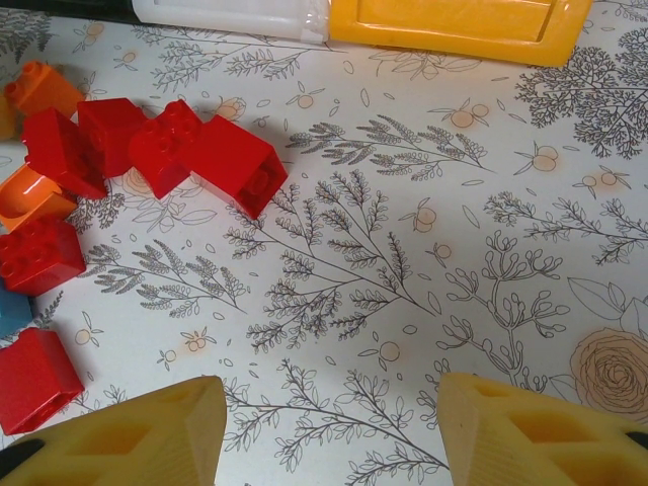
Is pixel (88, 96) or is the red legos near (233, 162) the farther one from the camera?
pixel (88, 96)
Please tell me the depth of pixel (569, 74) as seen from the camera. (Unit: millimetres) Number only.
214
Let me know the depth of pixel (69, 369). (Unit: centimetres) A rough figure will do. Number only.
20
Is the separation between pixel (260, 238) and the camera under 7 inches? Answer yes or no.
no
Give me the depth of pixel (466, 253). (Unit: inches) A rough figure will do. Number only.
8
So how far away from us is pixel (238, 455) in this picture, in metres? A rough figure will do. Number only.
0.18
